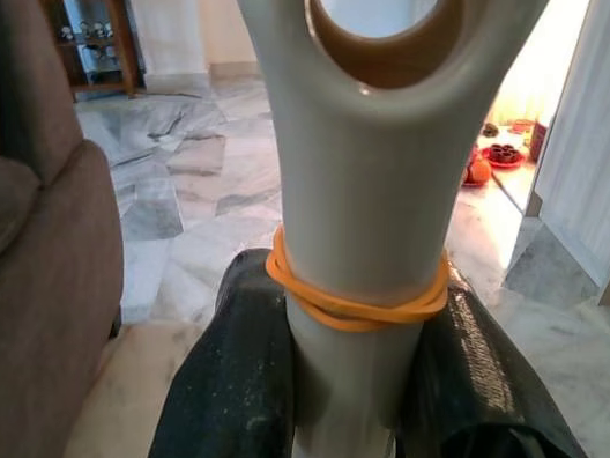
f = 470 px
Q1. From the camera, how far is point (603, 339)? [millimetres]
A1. 1012

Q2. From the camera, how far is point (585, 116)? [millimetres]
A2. 1129

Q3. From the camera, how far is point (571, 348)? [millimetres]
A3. 994

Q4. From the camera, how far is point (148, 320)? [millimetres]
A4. 1112

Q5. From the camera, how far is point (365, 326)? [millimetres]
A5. 61

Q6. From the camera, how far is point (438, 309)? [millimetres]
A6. 65

